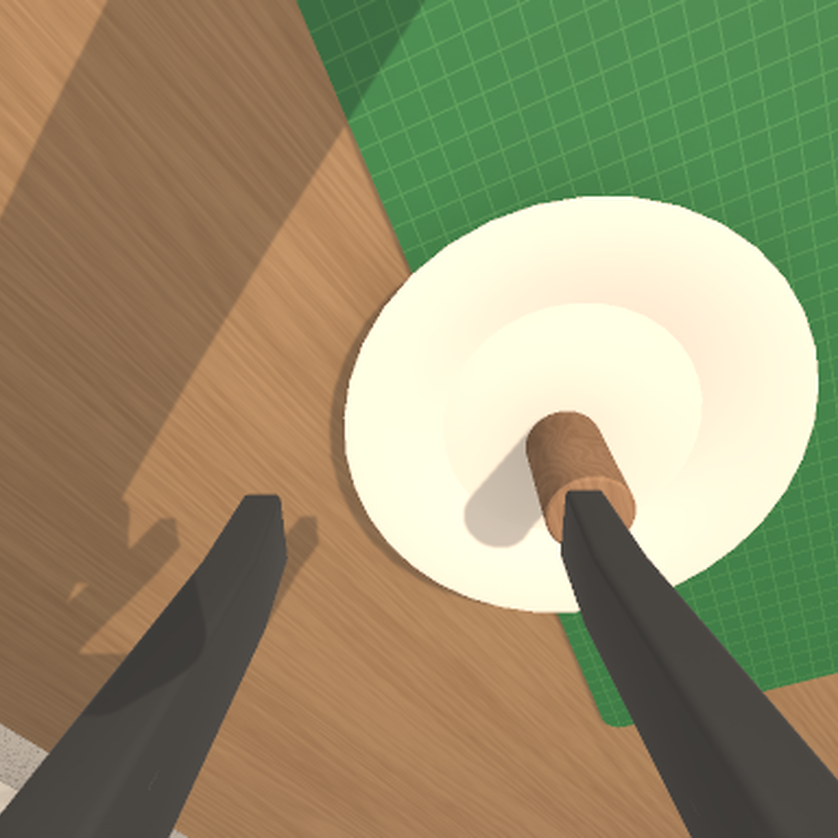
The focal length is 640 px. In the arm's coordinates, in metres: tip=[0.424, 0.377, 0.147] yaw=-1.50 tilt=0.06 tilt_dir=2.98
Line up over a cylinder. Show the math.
Cylinder: at (575, 465)
Where the gripper would land: (425, 310)
Gap right in the picture ≈ 0.060 m
Gap up in the picture ≈ -0.053 m
Picture right, in the arm's axes = (cos(yaw), sin(yaw)) = (cos(-1.50), sin(-1.50)) = (0.071, -0.997)
Picture up, in the arm's axes = (-sin(yaw), cos(yaw)) = (0.997, 0.071)
Move = gap right · picture right + gap up · picture up = 0.060 · (0.071, -0.997) + (-0.053) · (0.997, 0.071) = (-0.049, -0.064) m
New position = tip + move = (0.424, 0.377) + (-0.049, -0.064) = (0.375, 0.313) m
Length of the move = √((-0.049)² + (-0.064)²) = 0.081 m
Lined up before the move (within 0.02 m)? 0.081 ≥ 0.02, so no
